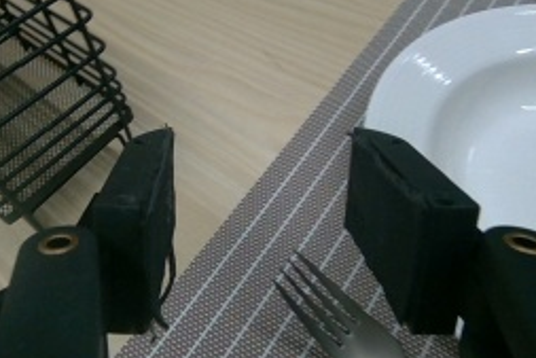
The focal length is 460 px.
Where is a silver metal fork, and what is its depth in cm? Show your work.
Location: (354, 339)
Edge pixels: (327, 353), (366, 314)
Size in the image = sqrt((366 - 327)^2 + (353 - 314)^2) = 55 px
Actual size ≈ 2.3 cm
Distance from the camera = focal length * actual size / size in the image = 460 * 2.3 / 55 = 19.2 cm
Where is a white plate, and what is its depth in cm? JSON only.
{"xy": [526, 94], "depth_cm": 24.0}
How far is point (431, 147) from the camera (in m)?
0.213
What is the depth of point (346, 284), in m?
0.203
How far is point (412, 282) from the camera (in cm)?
7.4
